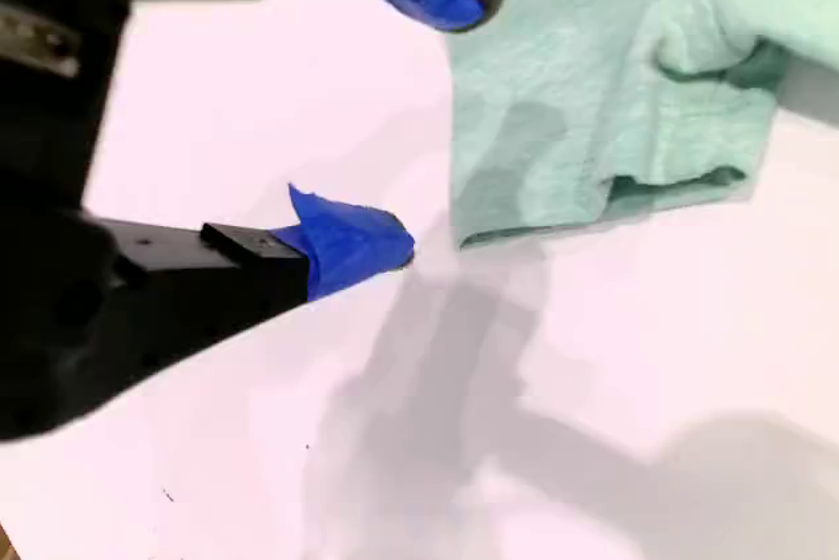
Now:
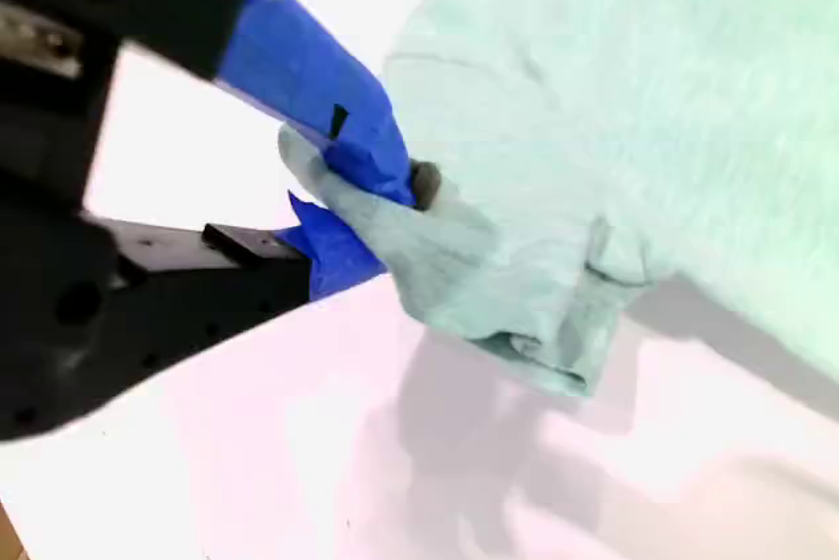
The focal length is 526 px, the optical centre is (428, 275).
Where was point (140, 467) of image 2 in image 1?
[113, 421]
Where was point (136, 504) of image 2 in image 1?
[108, 460]
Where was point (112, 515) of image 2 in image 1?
[85, 473]
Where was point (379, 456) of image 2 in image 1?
[353, 395]
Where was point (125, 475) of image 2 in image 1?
[99, 431]
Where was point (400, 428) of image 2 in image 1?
[375, 364]
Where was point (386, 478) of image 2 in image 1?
[359, 417]
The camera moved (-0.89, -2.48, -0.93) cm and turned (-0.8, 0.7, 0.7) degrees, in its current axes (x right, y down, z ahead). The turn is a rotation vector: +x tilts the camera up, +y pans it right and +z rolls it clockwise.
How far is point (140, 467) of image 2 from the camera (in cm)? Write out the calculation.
Match in image 1: (113, 421)
Lens distortion: small
With the camera's turn undone = (113, 421) rotated by (0.8, -0.7, -0.7) degrees = (107, 418)
Disparity in y = 418 - 467 = -49 px
Pixels from centre = 418 - 275 = 143 px
Depth = (focal length · move down - pixels from centre · move ahead) / disparity = (526 · (-2.48) - 143 · (-0.93)) / (-49) = (-1304.48 - (-132.99)) / (-49) = -1171.49 / (-49) = 23.9 cm
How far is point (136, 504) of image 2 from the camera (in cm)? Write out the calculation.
Match in image 1: (108, 460)
Lens distortion: small
With the camera's turn undone = (108, 460) rotated by (0.8, -0.7, -0.7) degrees = (103, 457)
Disparity in y = 457 - 504 = -47 px
Pixels from centre = 457 - 275 = 182 px
Depth = (focal length · move down - pixels from centre · move ahead) / disparity = (526 · (-2.48) - 182 · (-0.93)) / (-47) = (-1304.48 - (-169.26)) / (-47) = -1135.22 / (-47) = 24.2 cm
